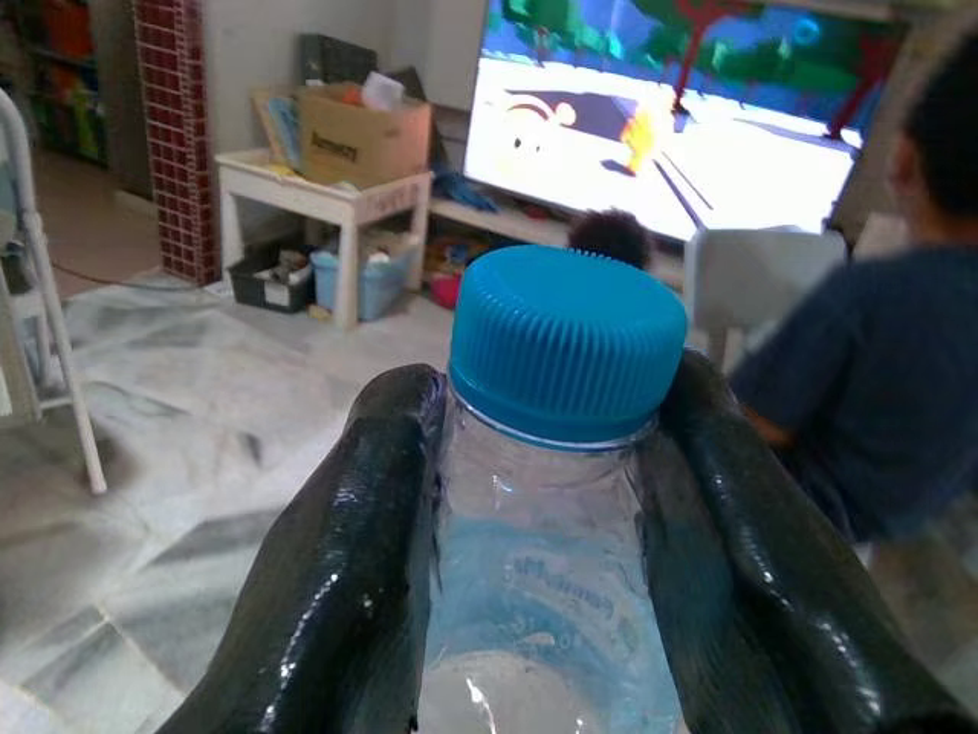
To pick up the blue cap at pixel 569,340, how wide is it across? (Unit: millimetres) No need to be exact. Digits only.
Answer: 27
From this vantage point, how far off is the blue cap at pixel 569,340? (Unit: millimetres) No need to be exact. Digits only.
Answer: 67
